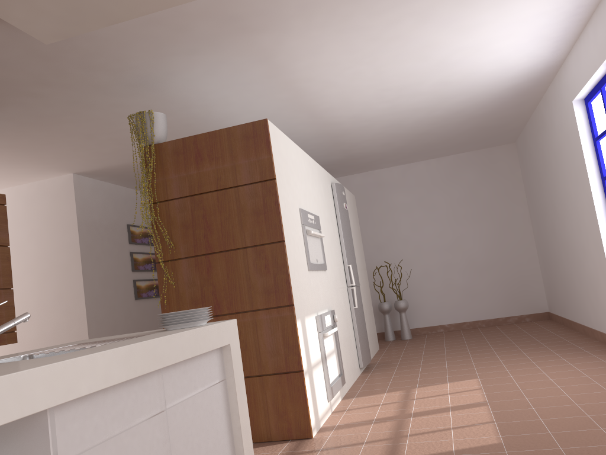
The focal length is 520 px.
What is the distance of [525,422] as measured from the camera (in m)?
2.85

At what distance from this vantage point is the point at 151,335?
6.63ft

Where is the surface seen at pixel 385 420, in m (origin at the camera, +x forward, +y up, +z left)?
(3.31, -1.21, -0.52)

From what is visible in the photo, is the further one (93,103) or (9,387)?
(93,103)

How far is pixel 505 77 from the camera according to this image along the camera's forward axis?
472 cm

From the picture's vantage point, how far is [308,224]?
3.94 meters

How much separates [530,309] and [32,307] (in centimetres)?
628

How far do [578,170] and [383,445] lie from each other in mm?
3236

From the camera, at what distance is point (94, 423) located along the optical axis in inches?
55.9

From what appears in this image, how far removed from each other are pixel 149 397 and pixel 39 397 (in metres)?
0.53

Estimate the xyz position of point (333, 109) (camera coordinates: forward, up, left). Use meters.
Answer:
(4.92, 1.10, -0.29)

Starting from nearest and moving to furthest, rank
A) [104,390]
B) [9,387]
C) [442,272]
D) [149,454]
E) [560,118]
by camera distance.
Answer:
[9,387]
[104,390]
[149,454]
[560,118]
[442,272]

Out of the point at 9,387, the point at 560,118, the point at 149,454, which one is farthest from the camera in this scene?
the point at 560,118

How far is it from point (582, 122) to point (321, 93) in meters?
2.25

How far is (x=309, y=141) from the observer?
5.88 m

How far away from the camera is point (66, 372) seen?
51.1 inches

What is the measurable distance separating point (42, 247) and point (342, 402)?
379cm

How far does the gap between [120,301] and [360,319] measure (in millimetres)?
2877

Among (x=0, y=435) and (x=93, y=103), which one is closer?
(x=0, y=435)

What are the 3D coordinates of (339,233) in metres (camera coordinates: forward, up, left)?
(5.23, -0.06, -0.36)

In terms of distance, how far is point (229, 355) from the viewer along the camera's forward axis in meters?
2.29

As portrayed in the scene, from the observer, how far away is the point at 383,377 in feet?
15.5

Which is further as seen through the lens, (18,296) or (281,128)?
(18,296)
